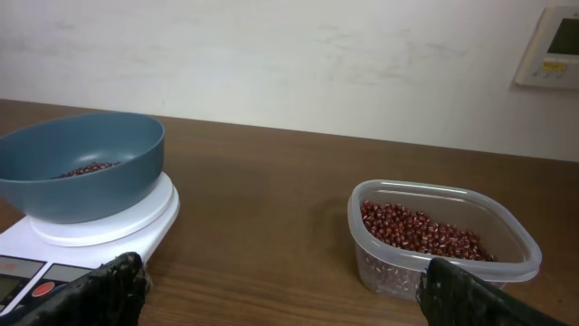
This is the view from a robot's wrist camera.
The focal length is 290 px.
### What's the distance between the gripper's fingertips and the scale seen at [51, 252] in m? Answer in a sentence.
The gap between the jaw tips and the scale seen at [51, 252] is about 0.294 metres.

### The bowl seen at [52, 148] right of the gripper? Write 1 for yes and 0 for no.
0

### What is the forward (approach-axis) distance from the jaw tips to the bowl seen at [52, 148] in m? Answer in a sentence.
The bowl seen at [52, 148] lies ahead of the gripper tips, along the gripper axis, by 0.255 metres.

